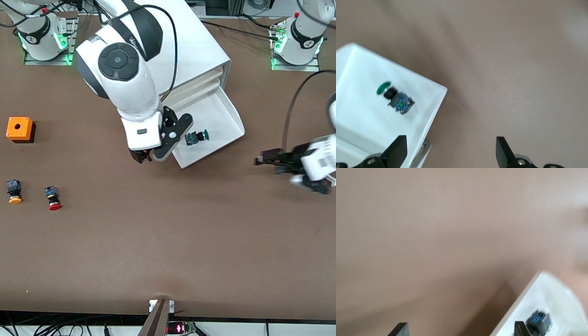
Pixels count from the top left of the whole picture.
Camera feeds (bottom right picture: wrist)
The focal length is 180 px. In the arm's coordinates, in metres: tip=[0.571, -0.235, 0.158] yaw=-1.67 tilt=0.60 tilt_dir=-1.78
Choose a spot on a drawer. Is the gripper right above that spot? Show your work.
Drawer: at (551, 293)
Where the gripper would land: (410, 281)
Gap right in the picture ~ 0.301 m
Gap up in the picture ~ -0.064 m
Picture right, in the arm's axes = (cos(yaw), sin(yaw)) = (cos(-1.67), sin(-1.67)) = (-0.099, -0.995)
Picture up, in the arm's axes = (-sin(yaw), cos(yaw)) = (0.995, -0.099)
Move = gap right * picture right + gap up * picture up = 0.301 * (-0.099, -0.995) + (-0.064) * (0.995, -0.099) = (-0.093, -0.293) m
New position = tip + move = (0.571, -0.235) + (-0.093, -0.293) = (0.478, -0.528) m
Distance to move = sqrt((-0.093)**2 + (-0.293)**2) = 0.307 m
Lined up (within 0.02 m)? 0.307 >= 0.02, so no
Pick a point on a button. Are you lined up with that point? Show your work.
Button: at (538, 322)
Where the gripper would land: (410, 281)
Gap right in the picture ~ 0.244 m
Gap up in the picture ~ -0.116 m
Picture right, in the arm's axes = (cos(yaw), sin(yaw)) = (cos(-1.67), sin(-1.67)) = (-0.099, -0.995)
Picture up, in the arm's axes = (-sin(yaw), cos(yaw)) = (0.995, -0.099)
Move = gap right * picture right + gap up * picture up = 0.244 * (-0.099, -0.995) + (-0.116) * (0.995, -0.099) = (-0.140, -0.231) m
New position = tip + move = (0.571, -0.235) + (-0.140, -0.231) = (0.431, -0.466) m
Distance to move = sqrt((-0.140)**2 + (-0.231)**2) = 0.270 m
Lined up (within 0.02 m)? 0.270 >= 0.02, so no
